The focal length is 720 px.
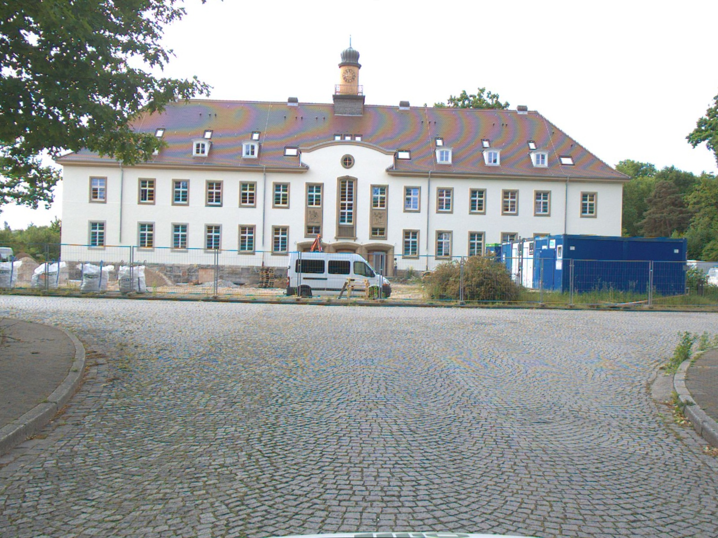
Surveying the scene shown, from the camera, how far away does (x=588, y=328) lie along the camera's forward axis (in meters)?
19.7

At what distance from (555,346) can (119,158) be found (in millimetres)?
9125

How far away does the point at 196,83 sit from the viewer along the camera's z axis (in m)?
12.1

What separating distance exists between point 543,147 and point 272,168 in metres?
25.6

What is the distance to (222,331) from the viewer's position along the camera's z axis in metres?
16.1

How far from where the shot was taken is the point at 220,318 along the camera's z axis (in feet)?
64.7

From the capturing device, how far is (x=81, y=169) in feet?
212

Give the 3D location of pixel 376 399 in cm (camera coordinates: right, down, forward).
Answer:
(20, 141, 821)

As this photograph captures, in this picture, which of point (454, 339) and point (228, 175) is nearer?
point (454, 339)

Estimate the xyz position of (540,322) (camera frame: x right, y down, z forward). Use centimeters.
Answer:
(528, 147, 2089)

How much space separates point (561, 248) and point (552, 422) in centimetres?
2898

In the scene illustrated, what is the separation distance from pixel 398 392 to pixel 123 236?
59993 millimetres

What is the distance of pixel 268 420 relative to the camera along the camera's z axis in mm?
7151

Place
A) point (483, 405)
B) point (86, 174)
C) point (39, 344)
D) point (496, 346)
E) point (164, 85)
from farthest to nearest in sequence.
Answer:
point (86, 174) > point (496, 346) > point (39, 344) > point (164, 85) > point (483, 405)

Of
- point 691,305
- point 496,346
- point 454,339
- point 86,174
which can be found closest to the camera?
point 496,346

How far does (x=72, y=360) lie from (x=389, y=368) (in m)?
4.70

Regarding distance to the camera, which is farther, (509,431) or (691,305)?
(691,305)

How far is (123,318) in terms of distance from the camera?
64.8 feet

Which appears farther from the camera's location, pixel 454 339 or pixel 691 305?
pixel 691 305

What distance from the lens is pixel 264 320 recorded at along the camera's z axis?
19.5 m

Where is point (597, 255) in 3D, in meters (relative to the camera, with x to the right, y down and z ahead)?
(11.36, -0.60, 34.33)

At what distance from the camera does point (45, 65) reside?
10713 mm

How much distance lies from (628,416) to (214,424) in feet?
14.7
